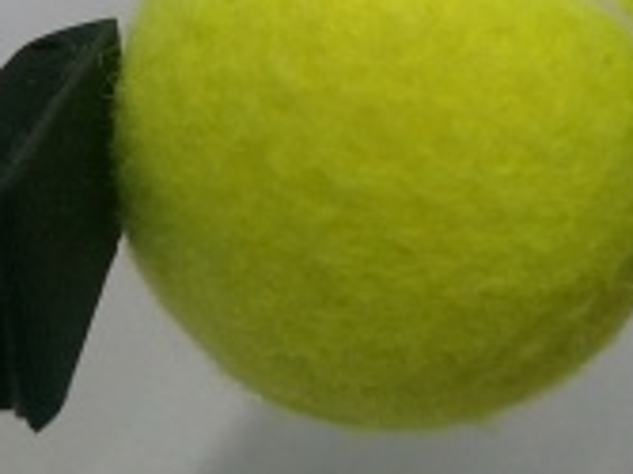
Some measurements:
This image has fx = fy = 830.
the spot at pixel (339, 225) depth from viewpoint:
8 centimetres
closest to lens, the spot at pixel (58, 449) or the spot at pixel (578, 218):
the spot at pixel (578, 218)
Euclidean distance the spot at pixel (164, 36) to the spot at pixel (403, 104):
3 centimetres
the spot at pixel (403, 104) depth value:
8 centimetres
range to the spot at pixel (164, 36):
9 centimetres
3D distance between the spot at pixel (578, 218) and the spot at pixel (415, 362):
2 centimetres
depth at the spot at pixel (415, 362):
9 centimetres
